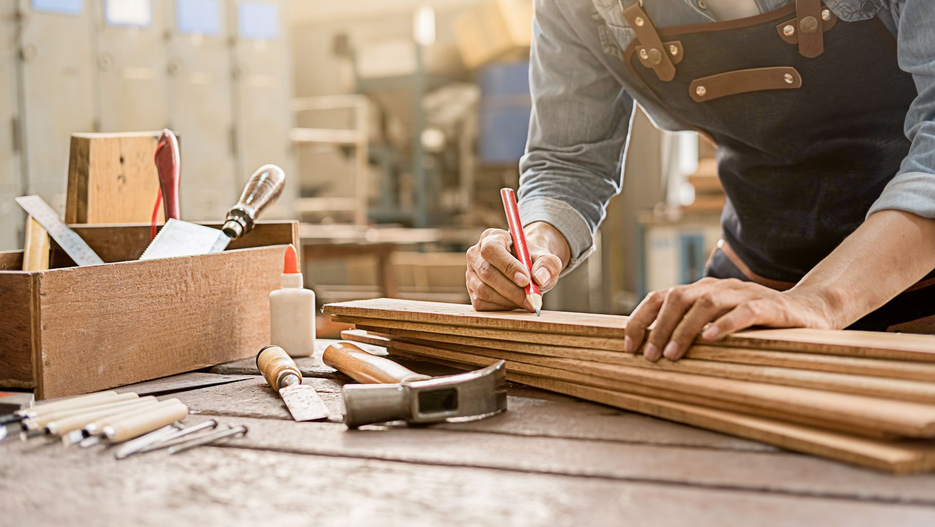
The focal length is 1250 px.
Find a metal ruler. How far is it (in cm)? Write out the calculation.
Location: (59, 230)
Edges: (22, 197), (99, 264)
Size in the image = √((99 − 22)² + (264 − 197)²) = 102 px
True size ≈ 12.6 cm
Depth = focal length × true size ÷ size in the image = 1250 × 12.6 ÷ 102 = 154.4 cm
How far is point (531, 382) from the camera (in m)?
1.31
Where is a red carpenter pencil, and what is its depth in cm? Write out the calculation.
Location: (521, 246)
Edges: (505, 188), (539, 315)
Size in the image = √((539 − 505)² + (315 − 188)²) = 131 px
True size ≈ 15.2 cm
Depth = focal length × true size ÷ size in the image = 1250 × 15.2 ÷ 131 = 145.0 cm
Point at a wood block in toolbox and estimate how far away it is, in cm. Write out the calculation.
Location: (112, 178)
Edges: (69, 222), (160, 130)
Size in the image = √((160 − 69)² + (222 − 130)²) = 129 px
True size ≈ 17.4 cm
Depth = focal length × true size ÷ size in the image = 1250 × 17.4 ÷ 129 = 168.6 cm
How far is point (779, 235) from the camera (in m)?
1.72
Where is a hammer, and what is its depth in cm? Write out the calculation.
Location: (413, 390)
Edges: (322, 359), (505, 400)
Size in the image = √((505 − 322)² + (400 − 359)²) = 188 px
True size ≈ 17.8 cm
Depth = focal length × true size ÷ size in the image = 1250 × 17.8 ÷ 188 = 118.4 cm
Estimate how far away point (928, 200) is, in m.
1.27
